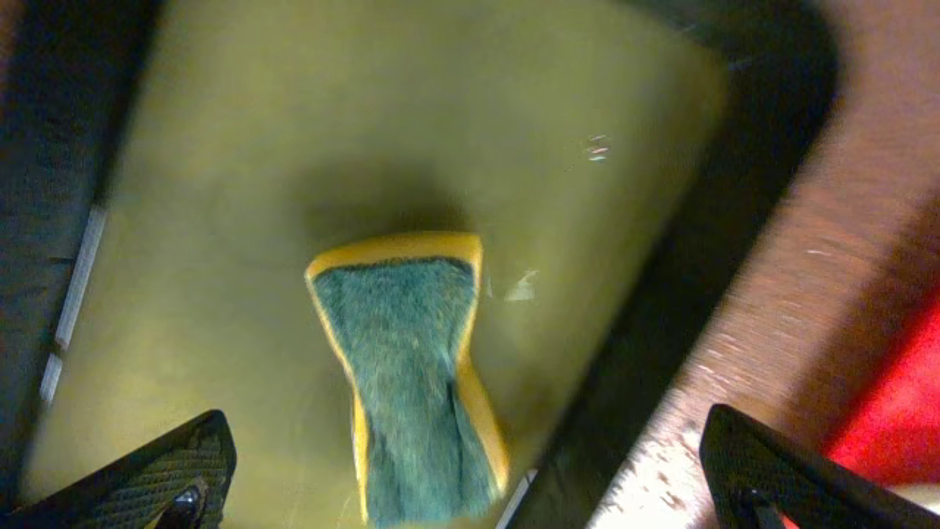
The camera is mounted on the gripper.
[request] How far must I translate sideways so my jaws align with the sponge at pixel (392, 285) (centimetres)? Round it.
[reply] 2 centimetres left.
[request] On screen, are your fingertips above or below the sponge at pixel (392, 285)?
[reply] Below.
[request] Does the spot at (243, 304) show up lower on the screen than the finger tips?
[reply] No.
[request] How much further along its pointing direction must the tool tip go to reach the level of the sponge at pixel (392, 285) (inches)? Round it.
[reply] 2 inches.
